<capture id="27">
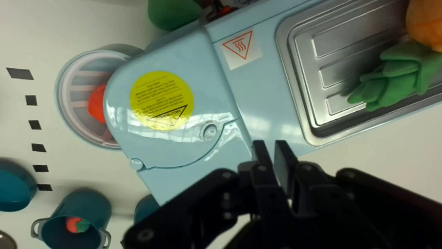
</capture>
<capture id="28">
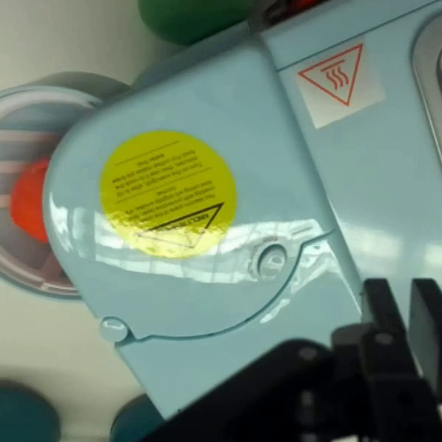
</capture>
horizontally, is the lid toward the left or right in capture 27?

left

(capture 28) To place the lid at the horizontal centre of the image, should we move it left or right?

right

